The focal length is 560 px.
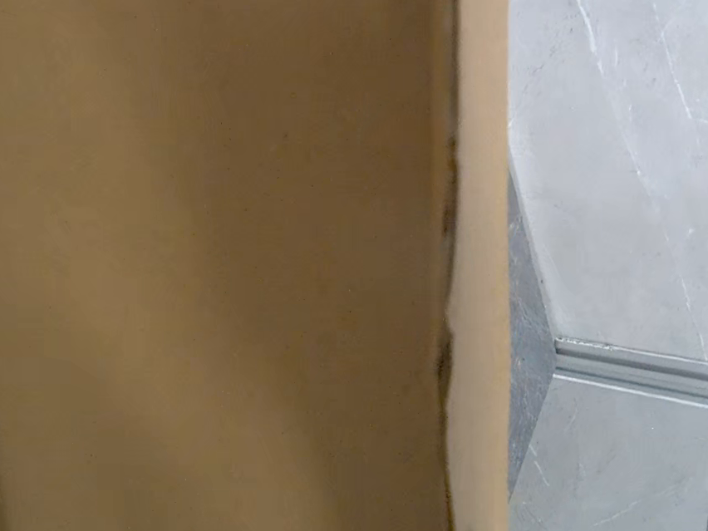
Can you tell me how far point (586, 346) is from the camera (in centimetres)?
62.2

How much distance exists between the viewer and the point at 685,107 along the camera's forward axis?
0.38 metres

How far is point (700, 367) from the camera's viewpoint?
21.45 inches

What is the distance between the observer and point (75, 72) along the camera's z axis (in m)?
0.14

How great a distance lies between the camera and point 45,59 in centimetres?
14.1

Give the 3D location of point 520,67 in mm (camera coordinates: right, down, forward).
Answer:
(138, -151, 438)

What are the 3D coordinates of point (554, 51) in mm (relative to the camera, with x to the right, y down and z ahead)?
(156, -155, 411)

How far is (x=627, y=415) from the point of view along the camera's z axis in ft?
1.91

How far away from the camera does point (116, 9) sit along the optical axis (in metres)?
0.13

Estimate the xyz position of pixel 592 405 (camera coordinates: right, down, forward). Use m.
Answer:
(0.279, 0.153, 0.609)

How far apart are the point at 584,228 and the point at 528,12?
0.666 ft

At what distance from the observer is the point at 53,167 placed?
0.482 ft

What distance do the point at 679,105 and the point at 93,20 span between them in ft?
1.30

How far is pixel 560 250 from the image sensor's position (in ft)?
1.80
